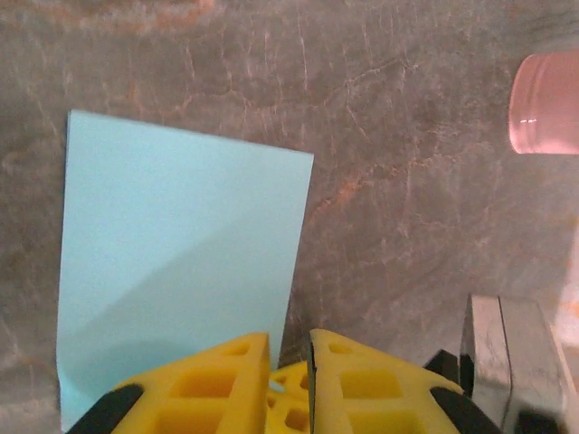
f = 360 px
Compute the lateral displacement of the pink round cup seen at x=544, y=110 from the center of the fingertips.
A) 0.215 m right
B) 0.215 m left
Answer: A
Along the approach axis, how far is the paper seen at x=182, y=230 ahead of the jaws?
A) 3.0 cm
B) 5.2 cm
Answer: B
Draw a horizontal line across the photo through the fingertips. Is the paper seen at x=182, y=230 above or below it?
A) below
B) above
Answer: B
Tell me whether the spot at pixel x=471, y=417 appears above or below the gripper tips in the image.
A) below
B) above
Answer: A
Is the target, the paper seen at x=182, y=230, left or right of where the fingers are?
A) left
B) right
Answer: A
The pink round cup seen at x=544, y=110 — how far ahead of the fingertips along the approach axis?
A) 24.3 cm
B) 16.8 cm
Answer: A
